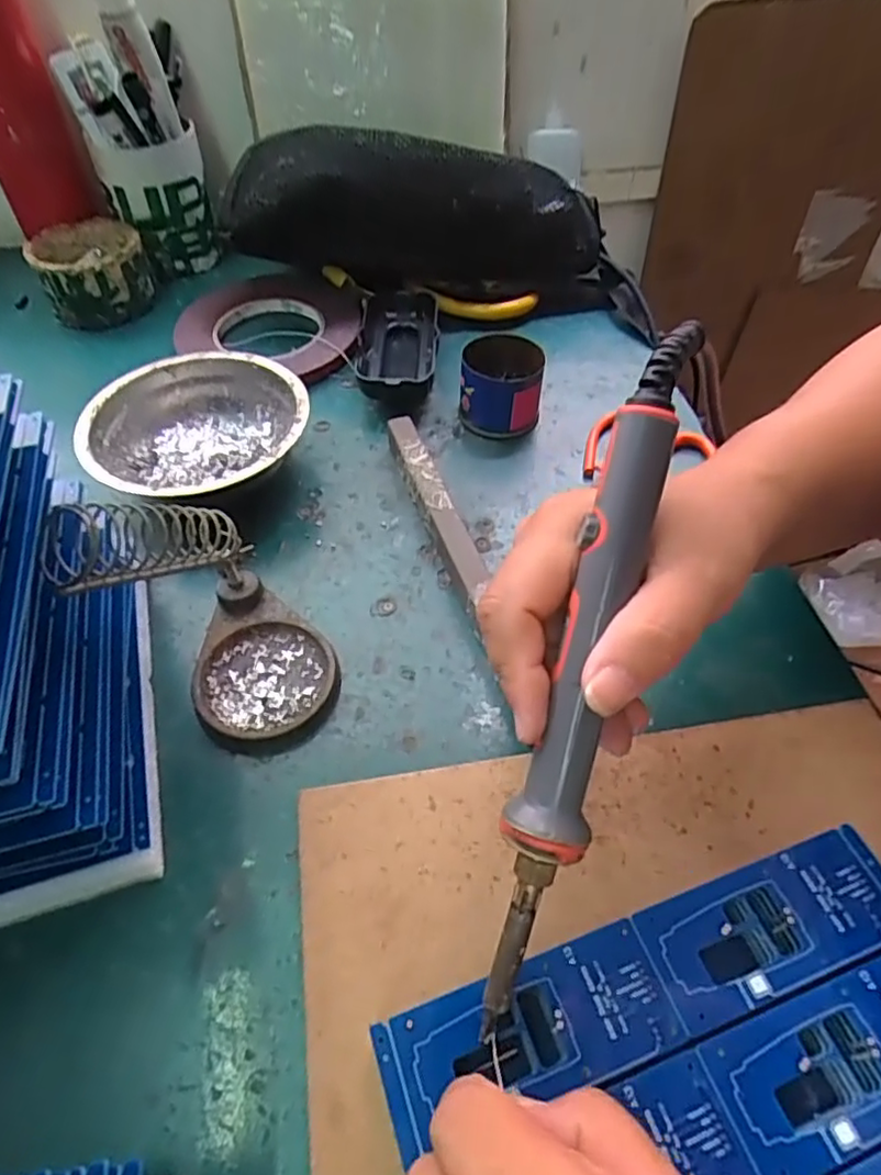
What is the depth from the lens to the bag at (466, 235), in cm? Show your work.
Edges: (220, 210), (644, 296)
Real size across the line of sight: about 31.5 cm
Size in pixels = sqrt((644 - 220)^2 + (296 - 210)^2) = 433 px
Focal length: about 670 px
Depth = focal length * real size / size in pixels = 670 * 31.5 / 433 = 48.7 cm
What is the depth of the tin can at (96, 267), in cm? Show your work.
Edges: (43, 289), (147, 254)
Real size across the line of sight: about 8.3 cm
Size in pixels = sqrt((147 - 43)^2 + (289 - 254)^2) = 110 px
Depth = focal length * real size / size in pixels = 670 * 8.3 / 110 = 50.6 cm
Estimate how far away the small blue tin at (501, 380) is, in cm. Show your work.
Edges: (501, 333), (501, 440)
Real size across the line of sight: about 6.9 cm
Size in pixels = 440 - 333 = 107 px
Depth = focal length * real size / size in pixels = 670 * 6.9 / 107 = 43.2 cm
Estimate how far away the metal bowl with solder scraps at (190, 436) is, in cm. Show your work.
Edges: (73, 447), (309, 408)
Real size across the line of sight: about 14.4 cm
Size in pixels = sqrt((309 - 73)^2 + (447 - 408)^2) = 239 px
Depth = focal length * real size / size in pixels = 670 * 14.4 / 239 = 40.4 cm
